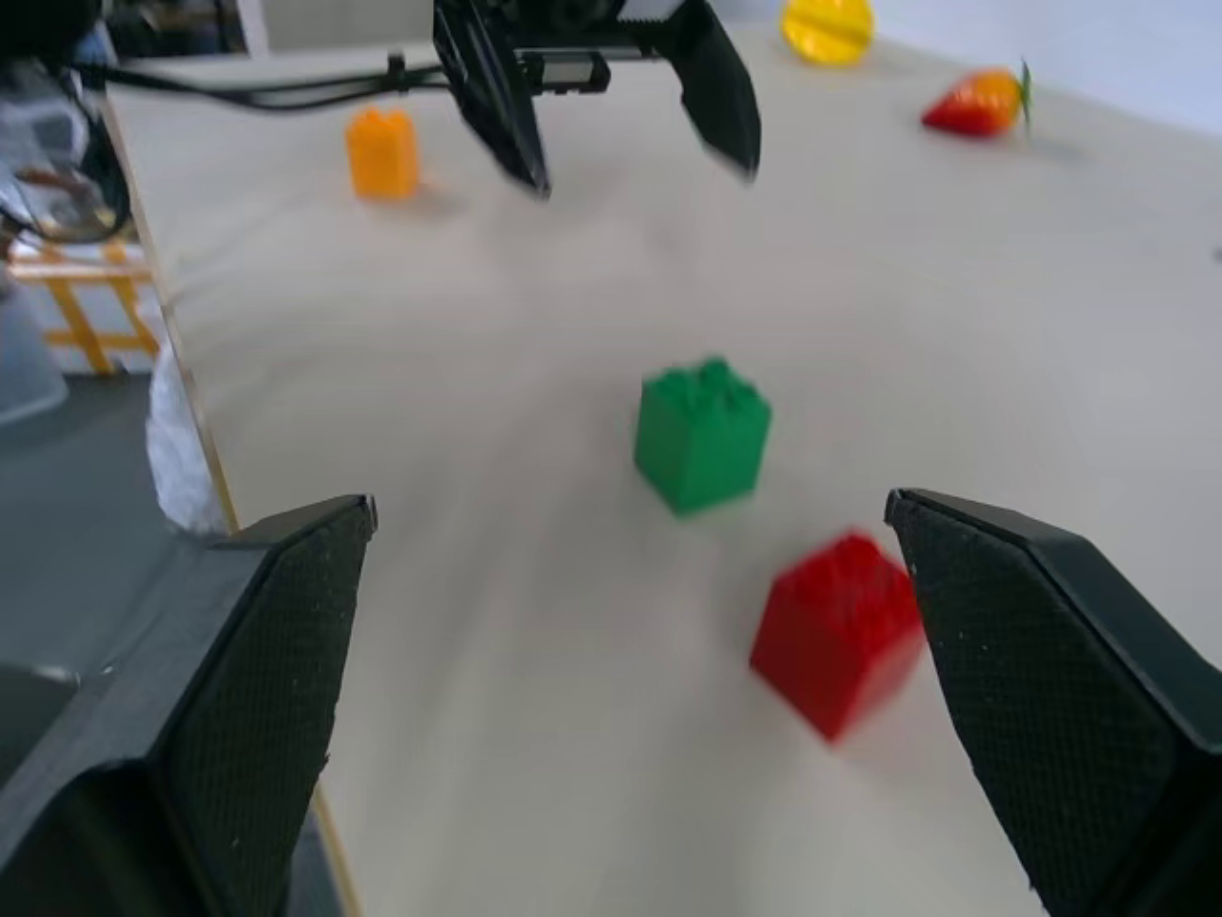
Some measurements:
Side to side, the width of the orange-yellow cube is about 0.039 m.
